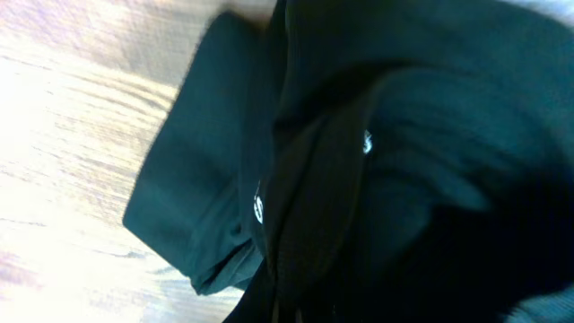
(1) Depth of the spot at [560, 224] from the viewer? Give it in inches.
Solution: 6.0 in
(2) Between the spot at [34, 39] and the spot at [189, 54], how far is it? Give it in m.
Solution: 0.095 m
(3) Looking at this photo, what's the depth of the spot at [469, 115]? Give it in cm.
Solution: 14.1 cm
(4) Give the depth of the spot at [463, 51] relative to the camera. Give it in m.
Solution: 0.133 m
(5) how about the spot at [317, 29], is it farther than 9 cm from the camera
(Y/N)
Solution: Y
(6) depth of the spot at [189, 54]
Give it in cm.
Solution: 15.5 cm
